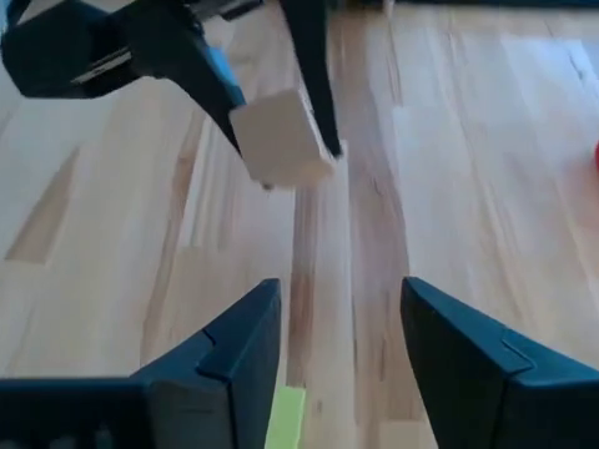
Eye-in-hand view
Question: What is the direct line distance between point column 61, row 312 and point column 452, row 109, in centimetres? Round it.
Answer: 37 centimetres

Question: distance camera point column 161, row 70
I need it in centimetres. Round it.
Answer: 16 centimetres

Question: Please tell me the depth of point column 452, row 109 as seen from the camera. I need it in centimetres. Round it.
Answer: 38 centimetres

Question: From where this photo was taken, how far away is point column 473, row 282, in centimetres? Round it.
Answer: 29 centimetres

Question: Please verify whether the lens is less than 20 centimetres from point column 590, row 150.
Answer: no

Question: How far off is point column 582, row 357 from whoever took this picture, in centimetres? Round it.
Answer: 27 centimetres

